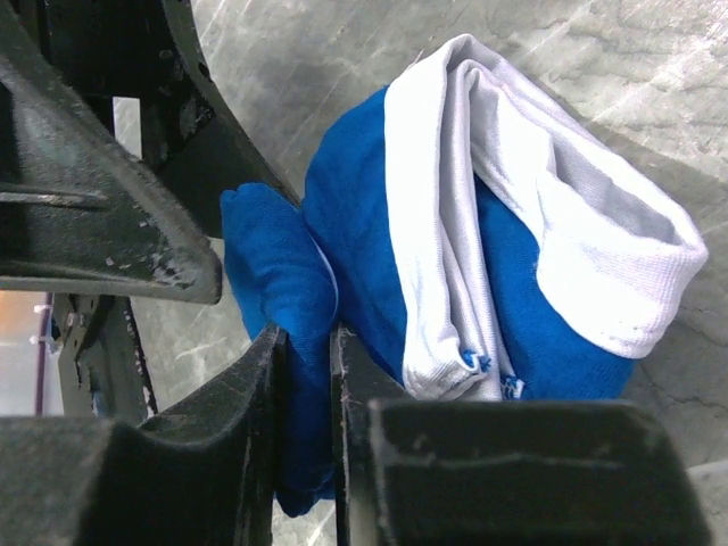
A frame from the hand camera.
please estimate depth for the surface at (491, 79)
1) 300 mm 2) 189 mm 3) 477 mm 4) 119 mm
4)
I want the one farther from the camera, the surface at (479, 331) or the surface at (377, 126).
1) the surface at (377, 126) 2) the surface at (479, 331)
1)
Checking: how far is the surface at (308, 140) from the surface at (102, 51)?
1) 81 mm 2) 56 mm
1)
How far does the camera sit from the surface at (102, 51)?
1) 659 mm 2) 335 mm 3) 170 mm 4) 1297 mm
3)
